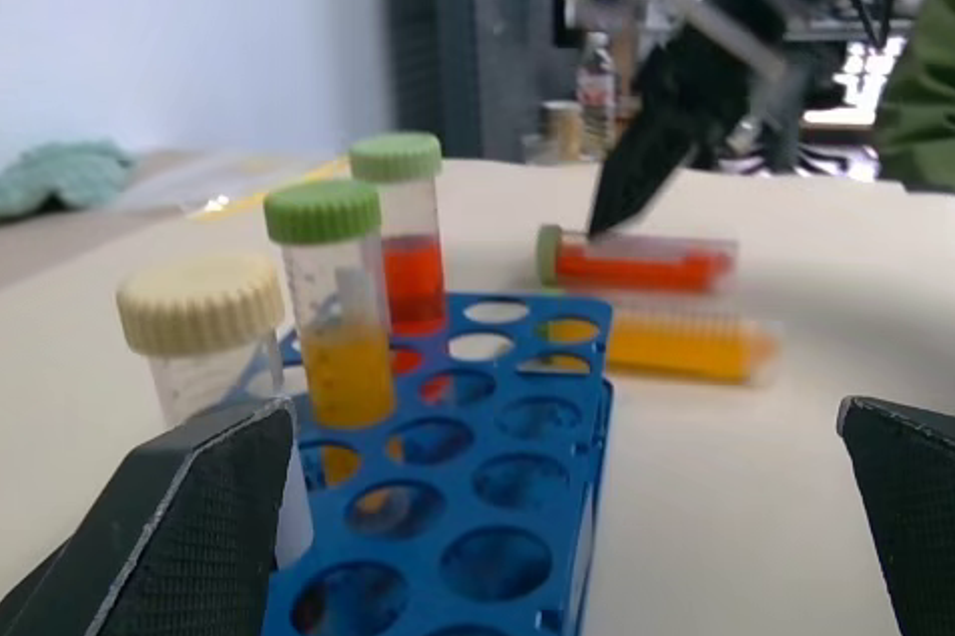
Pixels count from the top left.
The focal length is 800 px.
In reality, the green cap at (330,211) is 0.032 m wide.
